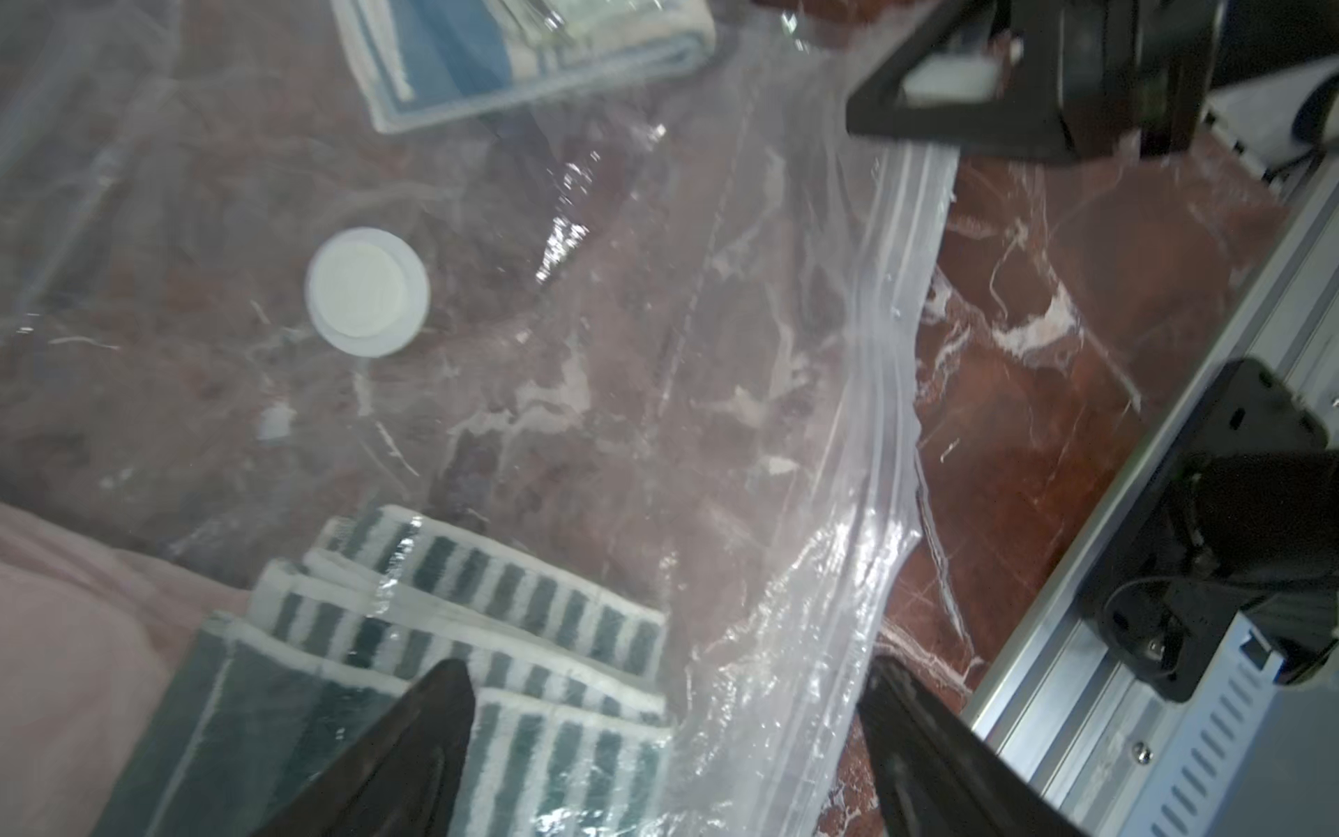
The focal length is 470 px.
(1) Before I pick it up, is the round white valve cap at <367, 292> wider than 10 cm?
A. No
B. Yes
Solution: A
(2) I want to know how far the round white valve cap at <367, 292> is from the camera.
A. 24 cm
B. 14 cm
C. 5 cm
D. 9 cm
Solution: A
